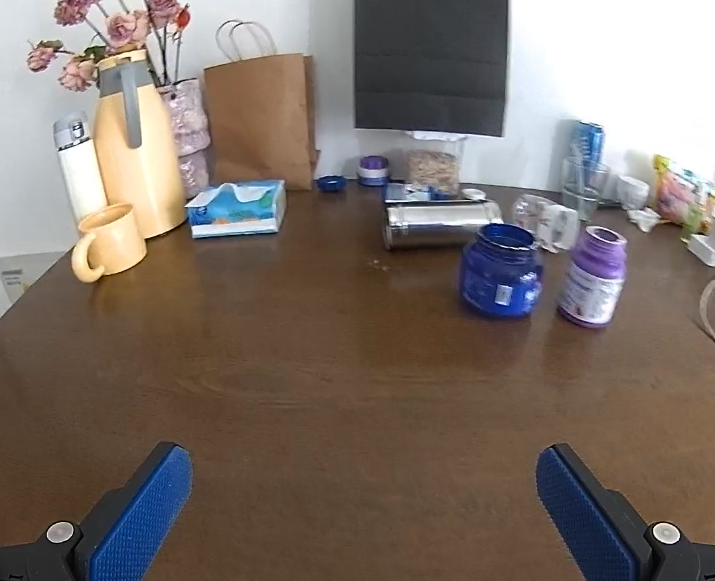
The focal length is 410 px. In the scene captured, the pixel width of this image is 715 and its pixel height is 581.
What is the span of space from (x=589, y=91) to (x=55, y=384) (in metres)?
0.962

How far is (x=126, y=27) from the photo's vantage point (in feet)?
1.525

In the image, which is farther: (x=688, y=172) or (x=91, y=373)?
(x=688, y=172)

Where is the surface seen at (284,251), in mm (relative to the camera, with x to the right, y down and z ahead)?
(-96, -53, 535)

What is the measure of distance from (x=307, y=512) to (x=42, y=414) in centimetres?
27.5

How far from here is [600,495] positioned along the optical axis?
2.81 inches

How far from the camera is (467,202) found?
1.684 ft

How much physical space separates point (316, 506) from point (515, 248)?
28.0cm

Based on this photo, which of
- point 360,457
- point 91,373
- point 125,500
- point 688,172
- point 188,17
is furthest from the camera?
point 688,172

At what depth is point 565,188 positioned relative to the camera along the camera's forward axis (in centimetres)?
64.4

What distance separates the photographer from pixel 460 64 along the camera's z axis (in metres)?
0.563

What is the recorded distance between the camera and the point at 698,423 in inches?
10.42

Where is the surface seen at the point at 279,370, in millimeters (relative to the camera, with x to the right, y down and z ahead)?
(-68, 68, 345)

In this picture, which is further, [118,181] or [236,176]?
[236,176]

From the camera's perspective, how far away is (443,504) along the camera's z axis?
0.771ft

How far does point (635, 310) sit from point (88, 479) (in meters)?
0.587

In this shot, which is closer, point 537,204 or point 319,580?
point 319,580

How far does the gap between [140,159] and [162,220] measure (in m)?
0.108

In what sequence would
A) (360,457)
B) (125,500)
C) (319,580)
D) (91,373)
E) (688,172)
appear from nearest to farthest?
(125,500) → (319,580) → (360,457) → (91,373) → (688,172)

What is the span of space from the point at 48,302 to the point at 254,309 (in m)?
0.326

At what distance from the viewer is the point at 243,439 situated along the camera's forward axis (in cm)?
28.1

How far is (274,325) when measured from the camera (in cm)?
39.8

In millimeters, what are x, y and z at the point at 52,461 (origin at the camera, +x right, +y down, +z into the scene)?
(-254, 134, 246)
